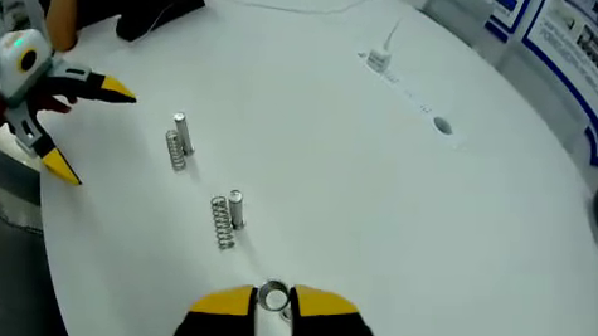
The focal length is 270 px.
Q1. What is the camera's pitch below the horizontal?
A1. Approx. 54°

